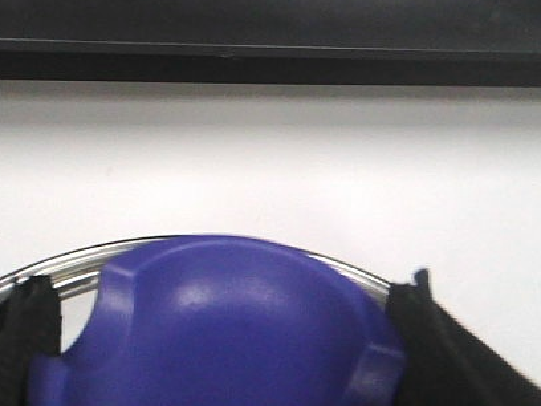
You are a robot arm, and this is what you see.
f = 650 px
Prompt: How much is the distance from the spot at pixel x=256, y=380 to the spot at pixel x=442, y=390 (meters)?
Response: 0.03

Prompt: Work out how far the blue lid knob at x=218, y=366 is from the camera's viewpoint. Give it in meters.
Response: 0.11

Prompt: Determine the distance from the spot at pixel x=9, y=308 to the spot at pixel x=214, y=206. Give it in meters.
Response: 0.35

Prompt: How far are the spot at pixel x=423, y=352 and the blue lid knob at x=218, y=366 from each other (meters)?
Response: 0.03

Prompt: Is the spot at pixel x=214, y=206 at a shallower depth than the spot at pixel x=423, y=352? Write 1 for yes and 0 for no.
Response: 0

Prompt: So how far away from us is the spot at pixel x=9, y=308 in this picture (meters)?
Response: 0.10

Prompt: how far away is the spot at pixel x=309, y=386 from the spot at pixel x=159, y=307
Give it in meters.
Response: 0.03

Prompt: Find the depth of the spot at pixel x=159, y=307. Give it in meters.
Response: 0.11

